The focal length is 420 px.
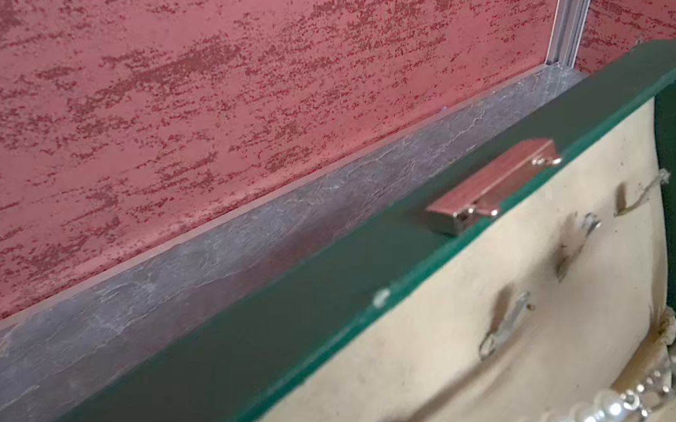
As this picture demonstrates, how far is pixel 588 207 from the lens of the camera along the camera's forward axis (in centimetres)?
13.0

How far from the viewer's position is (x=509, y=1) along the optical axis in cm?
52.4

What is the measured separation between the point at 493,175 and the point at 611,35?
2.113 feet

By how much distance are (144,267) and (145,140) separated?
0.097 metres

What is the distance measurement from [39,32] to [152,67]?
66mm

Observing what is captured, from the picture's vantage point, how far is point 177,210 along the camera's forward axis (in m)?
0.419

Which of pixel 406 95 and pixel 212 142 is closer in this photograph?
pixel 212 142

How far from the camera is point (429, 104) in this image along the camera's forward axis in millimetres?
536

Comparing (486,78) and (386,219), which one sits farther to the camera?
(486,78)

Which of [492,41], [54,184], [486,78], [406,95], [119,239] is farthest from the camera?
[486,78]

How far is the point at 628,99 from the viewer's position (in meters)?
0.102

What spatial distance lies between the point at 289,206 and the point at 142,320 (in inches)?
5.76

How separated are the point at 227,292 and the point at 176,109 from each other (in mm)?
146

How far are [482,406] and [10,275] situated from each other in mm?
385

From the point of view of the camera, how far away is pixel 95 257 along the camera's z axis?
1.315ft

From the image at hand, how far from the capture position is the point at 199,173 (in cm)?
41.3

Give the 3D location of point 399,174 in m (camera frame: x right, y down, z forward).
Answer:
(0.066, -0.035, 0.430)

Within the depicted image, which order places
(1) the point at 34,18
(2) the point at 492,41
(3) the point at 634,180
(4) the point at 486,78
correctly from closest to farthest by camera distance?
(3) the point at 634,180 → (1) the point at 34,18 → (2) the point at 492,41 → (4) the point at 486,78

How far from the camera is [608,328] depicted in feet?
0.504

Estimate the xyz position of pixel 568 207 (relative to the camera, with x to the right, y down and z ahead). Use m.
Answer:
(0.073, -0.001, 0.124)

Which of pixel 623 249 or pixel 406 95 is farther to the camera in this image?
pixel 406 95

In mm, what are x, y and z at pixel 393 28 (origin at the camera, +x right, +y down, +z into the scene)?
(61, -182, 447)

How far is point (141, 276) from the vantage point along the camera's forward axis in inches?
14.61
